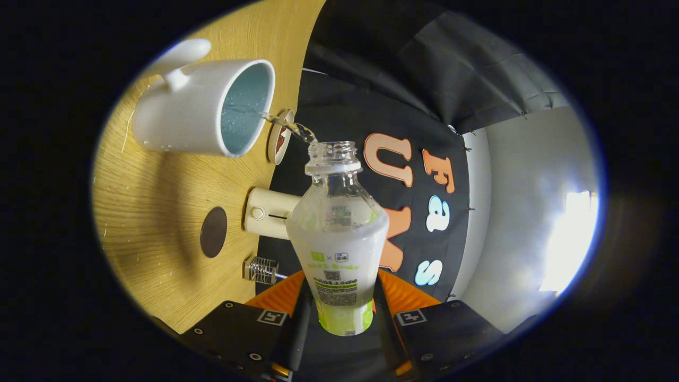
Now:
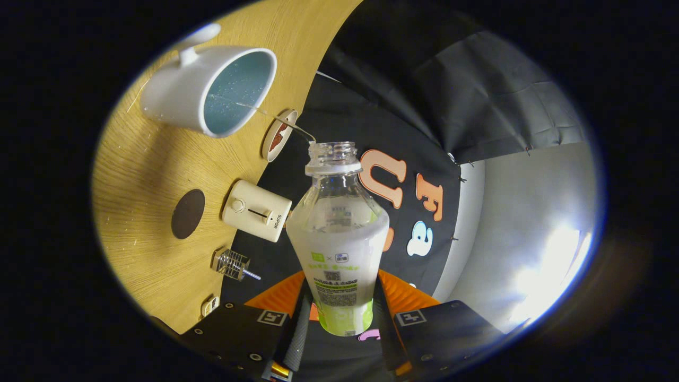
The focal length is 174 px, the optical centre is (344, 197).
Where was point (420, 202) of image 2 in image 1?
[431, 177]
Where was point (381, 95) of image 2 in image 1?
[368, 79]
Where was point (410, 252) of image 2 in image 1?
[430, 228]
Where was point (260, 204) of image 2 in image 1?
[279, 207]
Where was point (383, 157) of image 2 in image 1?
[386, 139]
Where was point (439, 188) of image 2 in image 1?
[446, 160]
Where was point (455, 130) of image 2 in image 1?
[450, 103]
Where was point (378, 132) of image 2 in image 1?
[375, 116]
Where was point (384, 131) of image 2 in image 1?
[381, 113]
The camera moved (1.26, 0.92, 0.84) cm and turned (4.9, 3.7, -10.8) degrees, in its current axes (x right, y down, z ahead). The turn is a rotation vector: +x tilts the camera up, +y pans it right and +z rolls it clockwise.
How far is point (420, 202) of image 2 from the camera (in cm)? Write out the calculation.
In image 1: (431, 177)
Lens distortion: too large to triangulate
Depth ≈ 99.8 cm
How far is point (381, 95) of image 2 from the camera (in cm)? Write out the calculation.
In image 1: (368, 79)
Lens distortion: too large to triangulate
Depth ≈ 84.6 cm
